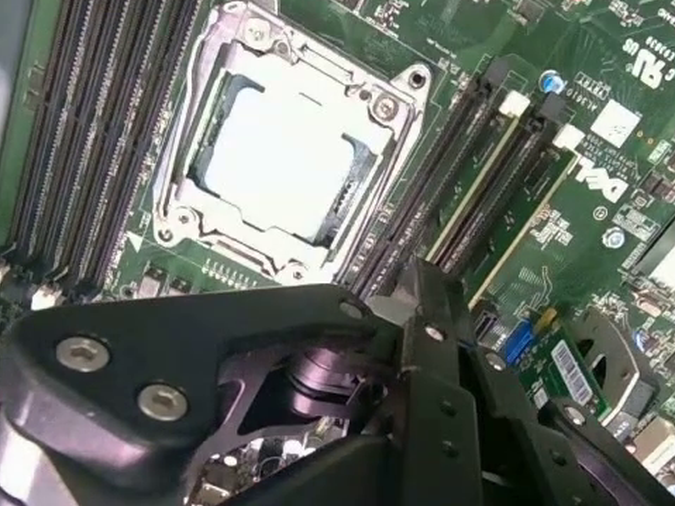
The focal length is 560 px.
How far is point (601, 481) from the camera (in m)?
0.112
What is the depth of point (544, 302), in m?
0.225
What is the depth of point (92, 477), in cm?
6.9
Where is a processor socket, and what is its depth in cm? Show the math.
Location: (289, 145)
Endpoints: (250, 268), (322, 44)
Size in pixels = sqrt((322 - 250)^2 + (268 - 44)^2) = 235 px
True size: about 8.3 cm
Distance = focal length * true size / size in pixels = 560 * 8.3 / 235 = 19.8 cm
